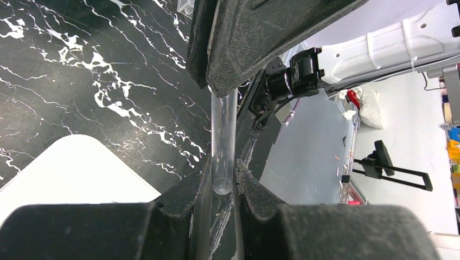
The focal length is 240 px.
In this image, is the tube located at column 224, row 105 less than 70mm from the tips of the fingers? Yes.
